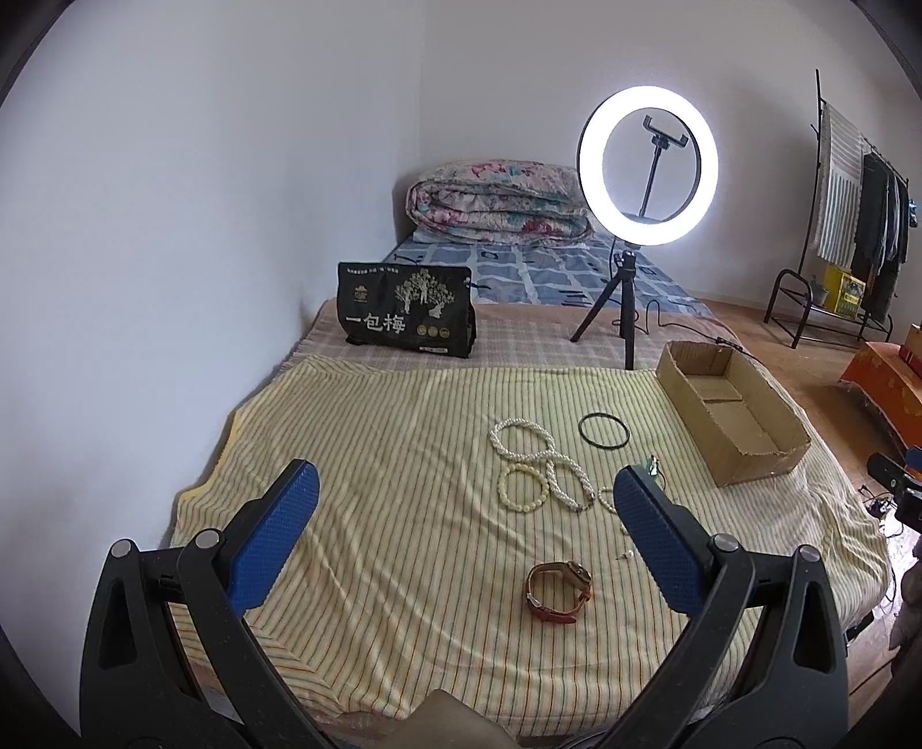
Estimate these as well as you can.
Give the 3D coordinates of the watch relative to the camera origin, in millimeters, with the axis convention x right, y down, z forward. 85, 204, 263
